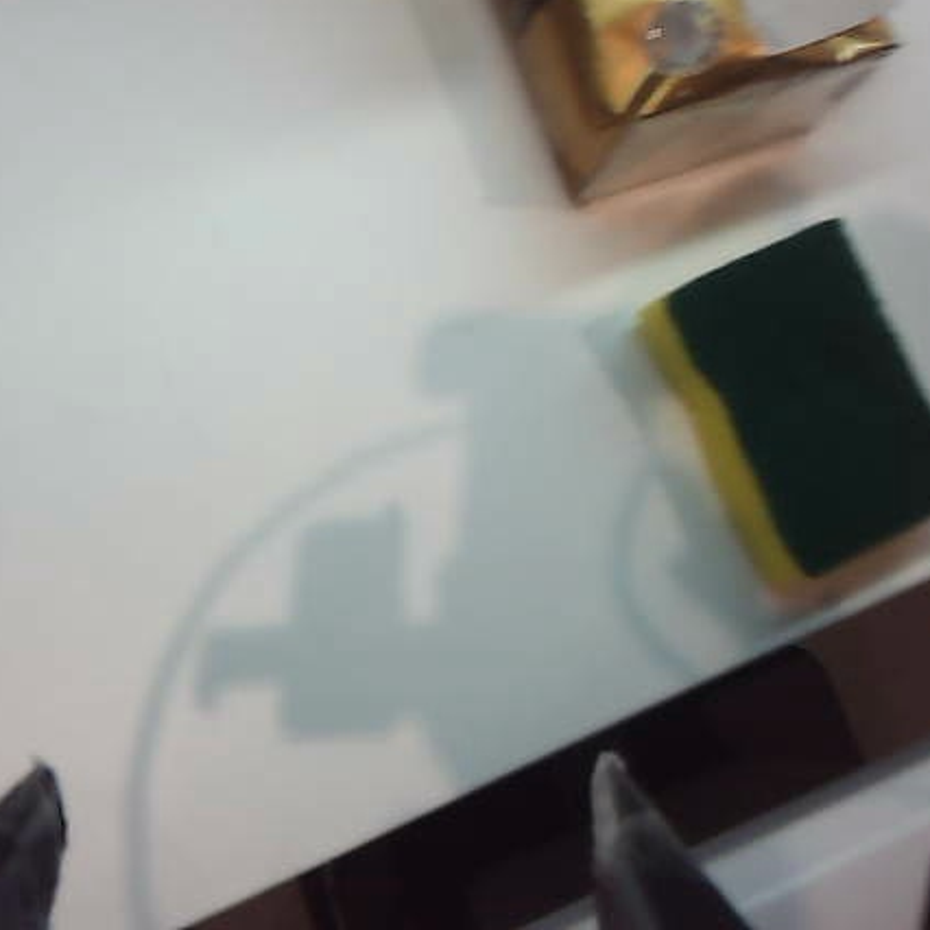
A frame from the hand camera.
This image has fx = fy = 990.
If your eyes travel down the frame, which of the tissue pack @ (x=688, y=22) or the sponge is the final one they meet? Answer: the sponge
If the sponge were knocked straight sideways toward the closer of the photo's left and right edges, which edge would it head for, right or left? Answer: right
In a sideways sweep starting at the far right edge of the camera view, does the gripper line up with the sponge after or before its current spot? Answer: before
After mirroring the image left-to-right, on which side of the gripper, right or left, would the tissue pack sit? Answer: left
After spinning the image half a turn, is the tissue pack on the right-hand side? Answer: no
